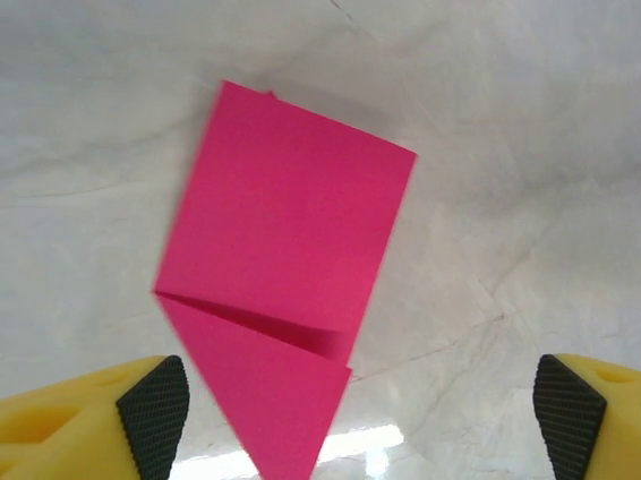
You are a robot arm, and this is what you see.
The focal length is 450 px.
* **the paper seen at column 285, row 219 side relative to gripper (left/right):** Left
* **axial distance tip to the paper seen at column 285, row 219:** 11 centimetres
